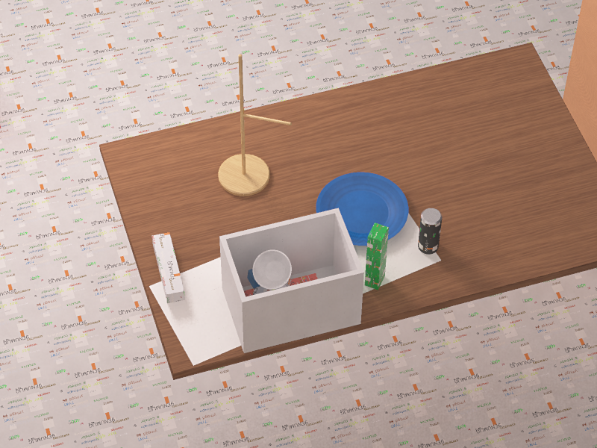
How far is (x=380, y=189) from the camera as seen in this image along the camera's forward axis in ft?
14.506

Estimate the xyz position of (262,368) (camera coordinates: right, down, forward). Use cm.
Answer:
(-10.8, 43.0, 503.7)

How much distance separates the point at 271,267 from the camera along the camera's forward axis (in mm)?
4096

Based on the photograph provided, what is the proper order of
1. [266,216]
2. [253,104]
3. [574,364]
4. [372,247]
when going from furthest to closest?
1. [253,104]
2. [574,364]
3. [266,216]
4. [372,247]

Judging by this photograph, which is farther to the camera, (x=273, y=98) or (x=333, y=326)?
(x=273, y=98)

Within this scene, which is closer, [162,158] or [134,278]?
[162,158]

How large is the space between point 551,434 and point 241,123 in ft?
4.535

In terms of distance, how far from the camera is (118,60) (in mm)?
5777

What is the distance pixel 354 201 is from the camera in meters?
4.403

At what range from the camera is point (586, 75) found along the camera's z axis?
5119 mm

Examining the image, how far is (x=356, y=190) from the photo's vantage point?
442.5 centimetres

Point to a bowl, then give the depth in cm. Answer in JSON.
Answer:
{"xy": [272, 269], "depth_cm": 409.5}

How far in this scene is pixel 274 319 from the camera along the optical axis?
159.39 inches

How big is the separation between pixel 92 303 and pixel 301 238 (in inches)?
48.12

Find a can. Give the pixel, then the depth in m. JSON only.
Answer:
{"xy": [430, 231], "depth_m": 4.223}

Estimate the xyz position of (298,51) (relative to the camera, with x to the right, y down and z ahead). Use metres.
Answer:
(-0.001, -0.590, 5.804)

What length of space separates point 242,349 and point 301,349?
96.7 cm

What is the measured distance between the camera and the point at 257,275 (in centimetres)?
408.1

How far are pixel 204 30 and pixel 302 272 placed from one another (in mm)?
1810
